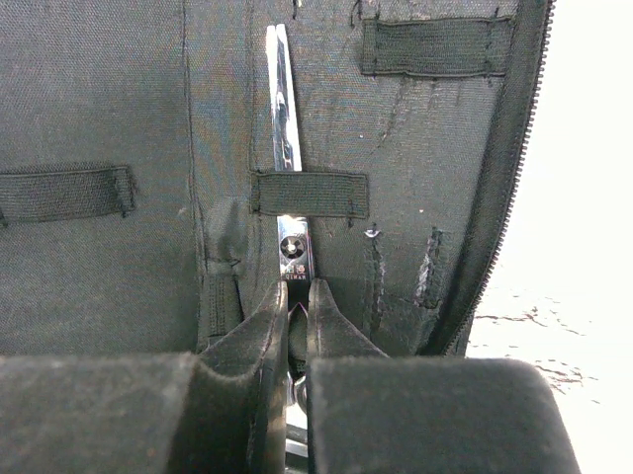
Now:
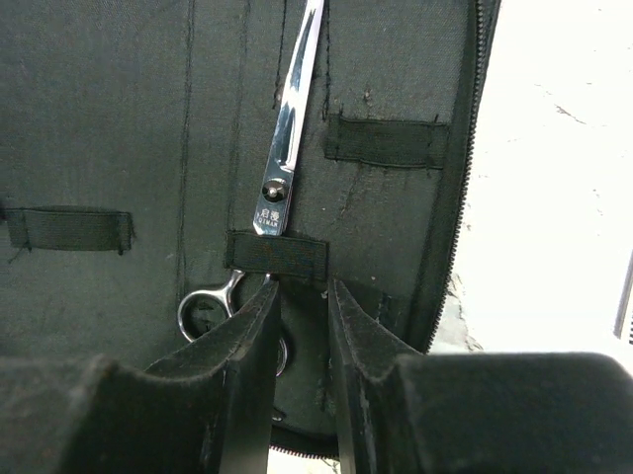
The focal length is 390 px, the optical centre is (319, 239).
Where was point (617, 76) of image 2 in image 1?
out of view
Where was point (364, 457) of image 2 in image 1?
on the gripper
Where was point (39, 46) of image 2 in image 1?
out of view
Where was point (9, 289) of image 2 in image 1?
[0, 274]
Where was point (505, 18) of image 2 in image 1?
out of view
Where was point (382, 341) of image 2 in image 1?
on the gripper
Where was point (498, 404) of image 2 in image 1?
on the gripper
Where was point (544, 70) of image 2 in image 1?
out of view
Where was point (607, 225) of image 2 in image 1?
out of view
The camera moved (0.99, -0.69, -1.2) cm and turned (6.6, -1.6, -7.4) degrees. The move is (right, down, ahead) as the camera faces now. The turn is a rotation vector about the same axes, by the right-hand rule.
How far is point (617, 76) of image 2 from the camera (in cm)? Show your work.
In image 1: out of view, so can't triangulate
Depth by eye ≈ 11.9 cm
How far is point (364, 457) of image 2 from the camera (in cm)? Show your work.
In image 1: it moves with the camera, so can't triangulate
Depth by eye ≈ 6.1 cm
